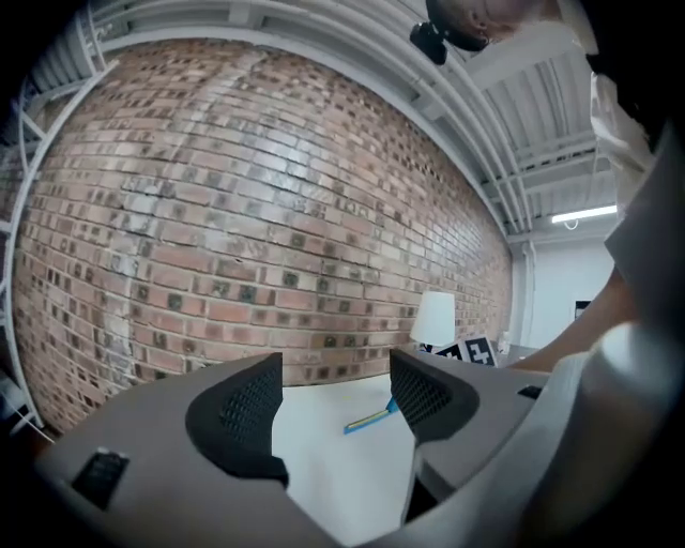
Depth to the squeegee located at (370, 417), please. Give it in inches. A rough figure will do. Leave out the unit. 14
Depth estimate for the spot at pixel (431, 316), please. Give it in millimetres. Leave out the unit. 488
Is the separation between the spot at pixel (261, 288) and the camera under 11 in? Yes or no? No
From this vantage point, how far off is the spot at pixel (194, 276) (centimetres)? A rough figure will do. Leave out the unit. 35
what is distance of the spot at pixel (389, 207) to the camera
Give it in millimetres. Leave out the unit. 683
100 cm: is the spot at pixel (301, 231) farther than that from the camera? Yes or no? No
